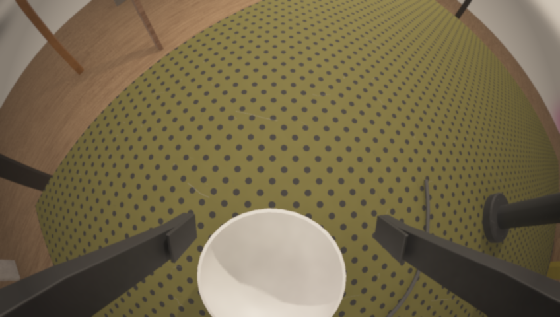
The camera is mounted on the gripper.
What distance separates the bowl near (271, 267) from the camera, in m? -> 0.201 m.
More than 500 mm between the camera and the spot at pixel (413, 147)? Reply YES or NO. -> NO.
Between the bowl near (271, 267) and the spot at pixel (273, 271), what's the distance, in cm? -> 0.5 cm.
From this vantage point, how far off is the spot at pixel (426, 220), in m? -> 0.219 m.
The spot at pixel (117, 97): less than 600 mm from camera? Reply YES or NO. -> YES.
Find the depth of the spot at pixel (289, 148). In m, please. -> 0.248 m.
